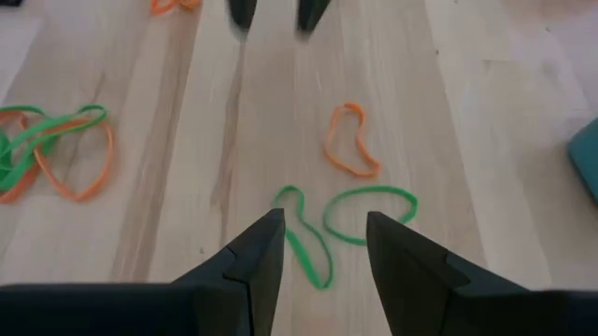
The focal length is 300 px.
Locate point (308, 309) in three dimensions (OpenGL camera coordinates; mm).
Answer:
(5, -91, -196)

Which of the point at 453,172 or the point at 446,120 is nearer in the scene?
the point at 453,172

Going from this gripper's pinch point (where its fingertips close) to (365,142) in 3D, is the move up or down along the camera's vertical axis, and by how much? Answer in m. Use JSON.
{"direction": "up", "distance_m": 0.041}

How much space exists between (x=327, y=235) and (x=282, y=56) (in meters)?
0.169

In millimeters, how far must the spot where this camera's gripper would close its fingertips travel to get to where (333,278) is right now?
111

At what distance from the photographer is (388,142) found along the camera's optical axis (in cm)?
25.1

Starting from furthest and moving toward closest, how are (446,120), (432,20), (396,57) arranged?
(432,20)
(396,57)
(446,120)

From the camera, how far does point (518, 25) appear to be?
323 millimetres

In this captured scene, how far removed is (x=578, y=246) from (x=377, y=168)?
0.528 ft

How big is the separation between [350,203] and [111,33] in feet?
0.874

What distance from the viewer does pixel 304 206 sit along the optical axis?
0.734 feet

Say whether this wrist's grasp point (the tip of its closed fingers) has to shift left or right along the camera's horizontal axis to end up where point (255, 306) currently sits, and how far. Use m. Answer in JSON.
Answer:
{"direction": "left", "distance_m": 0.020}

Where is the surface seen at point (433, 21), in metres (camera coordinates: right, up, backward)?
(0.138, 0.156, -0.316)

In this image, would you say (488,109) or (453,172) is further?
(488,109)

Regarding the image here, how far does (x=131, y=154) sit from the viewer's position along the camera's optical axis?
0.756 feet

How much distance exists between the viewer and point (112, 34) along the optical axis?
10.91 inches

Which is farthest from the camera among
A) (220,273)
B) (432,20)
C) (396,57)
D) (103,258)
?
(432,20)

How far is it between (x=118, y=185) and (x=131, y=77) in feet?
0.330

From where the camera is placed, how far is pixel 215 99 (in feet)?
0.840

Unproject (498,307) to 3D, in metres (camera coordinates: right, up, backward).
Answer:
(0.031, -0.022, -0.047)

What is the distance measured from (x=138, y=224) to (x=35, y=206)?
0.239 ft

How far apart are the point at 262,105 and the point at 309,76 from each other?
54mm

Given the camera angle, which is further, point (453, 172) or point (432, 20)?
point (432, 20)

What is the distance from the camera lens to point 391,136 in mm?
254

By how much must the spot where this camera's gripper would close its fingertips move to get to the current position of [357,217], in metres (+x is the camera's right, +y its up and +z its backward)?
(0.031, -0.017, -0.114)

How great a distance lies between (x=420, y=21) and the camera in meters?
0.314

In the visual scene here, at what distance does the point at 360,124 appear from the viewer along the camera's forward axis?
0.256 m
